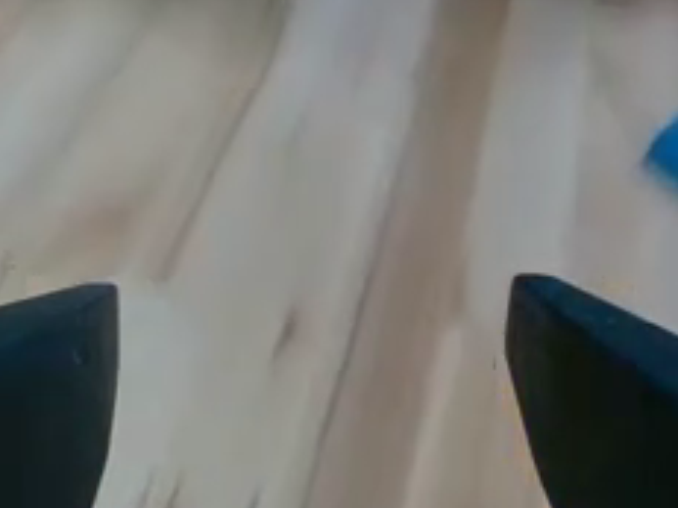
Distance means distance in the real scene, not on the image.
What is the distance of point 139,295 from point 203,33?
16.9 centimetres

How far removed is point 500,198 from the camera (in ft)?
1.457

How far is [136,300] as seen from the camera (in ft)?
1.242

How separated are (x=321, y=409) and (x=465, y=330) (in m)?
0.072

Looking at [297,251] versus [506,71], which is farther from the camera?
[506,71]

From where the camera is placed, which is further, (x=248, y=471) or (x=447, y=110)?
(x=447, y=110)

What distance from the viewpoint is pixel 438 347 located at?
15.32 inches

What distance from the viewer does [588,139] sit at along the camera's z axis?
1.570 feet

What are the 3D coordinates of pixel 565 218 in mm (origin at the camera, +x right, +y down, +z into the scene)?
(99, -17, 442)

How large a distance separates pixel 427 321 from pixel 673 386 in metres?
0.315

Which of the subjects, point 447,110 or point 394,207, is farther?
point 447,110

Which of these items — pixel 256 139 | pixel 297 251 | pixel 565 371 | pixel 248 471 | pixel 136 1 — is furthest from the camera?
pixel 136 1

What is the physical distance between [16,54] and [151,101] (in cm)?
7.5

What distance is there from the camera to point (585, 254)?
431 millimetres

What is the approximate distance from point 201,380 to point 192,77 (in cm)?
17.1

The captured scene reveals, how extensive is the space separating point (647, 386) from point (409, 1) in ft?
1.547

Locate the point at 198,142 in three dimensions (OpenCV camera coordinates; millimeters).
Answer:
(-67, -52, 438)

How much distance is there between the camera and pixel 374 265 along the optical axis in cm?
41.0

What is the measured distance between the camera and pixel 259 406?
0.359m

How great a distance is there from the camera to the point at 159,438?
345 mm

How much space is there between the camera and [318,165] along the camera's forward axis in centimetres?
44.0

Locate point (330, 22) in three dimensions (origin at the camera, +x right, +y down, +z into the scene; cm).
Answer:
(-0.6, -12.5, 50.8)

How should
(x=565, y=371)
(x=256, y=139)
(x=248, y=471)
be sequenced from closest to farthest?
(x=565, y=371) < (x=248, y=471) < (x=256, y=139)
